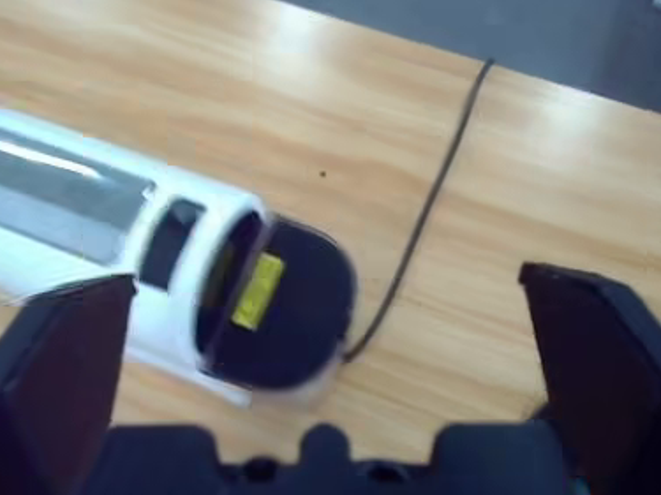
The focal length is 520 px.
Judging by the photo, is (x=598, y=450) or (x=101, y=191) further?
(x=101, y=191)

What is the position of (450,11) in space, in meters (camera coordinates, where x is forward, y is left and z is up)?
(1.642, -0.356, 0.697)

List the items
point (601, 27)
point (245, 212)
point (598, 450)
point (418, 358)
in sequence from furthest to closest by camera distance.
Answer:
point (601, 27) → point (418, 358) → point (245, 212) → point (598, 450)

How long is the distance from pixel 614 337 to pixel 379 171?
0.45 metres

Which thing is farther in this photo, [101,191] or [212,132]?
[212,132]

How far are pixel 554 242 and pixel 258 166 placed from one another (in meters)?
0.29

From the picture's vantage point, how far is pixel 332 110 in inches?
22.05

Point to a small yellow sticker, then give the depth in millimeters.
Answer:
[258,291], 302 millimeters

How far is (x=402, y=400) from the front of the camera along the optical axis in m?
0.44

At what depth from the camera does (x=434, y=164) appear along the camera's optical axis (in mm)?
530

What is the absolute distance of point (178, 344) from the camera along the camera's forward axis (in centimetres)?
26.6

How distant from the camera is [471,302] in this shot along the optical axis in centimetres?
47.3

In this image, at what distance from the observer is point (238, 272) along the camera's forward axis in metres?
0.31

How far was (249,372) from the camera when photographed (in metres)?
0.28

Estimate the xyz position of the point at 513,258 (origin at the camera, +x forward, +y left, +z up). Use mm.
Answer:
(489, -170, -10)

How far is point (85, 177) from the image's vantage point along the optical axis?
276 mm

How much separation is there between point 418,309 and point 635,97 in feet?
4.51
